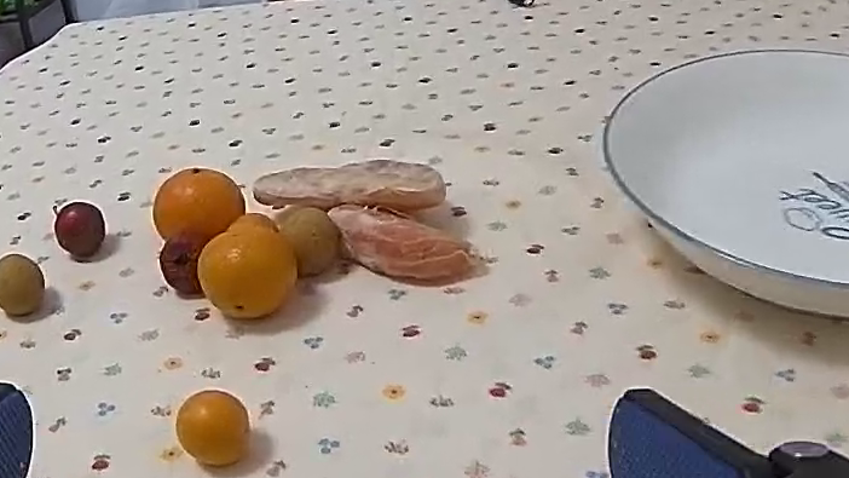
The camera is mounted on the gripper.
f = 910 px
> Please tell me the depth of the small orange seen at (x=212, y=425) as seen from the camera. I need it in meters. A rough figure will do.
0.29 m
> Work out how far the empty white bowl seen at (x=829, y=183) is from the camera's viewpoint. I need it in meters. A rough figure will do.
0.38 m
> Is the small orange seen at (x=212, y=425) small enough across to fit a 0.01 m opening?
no
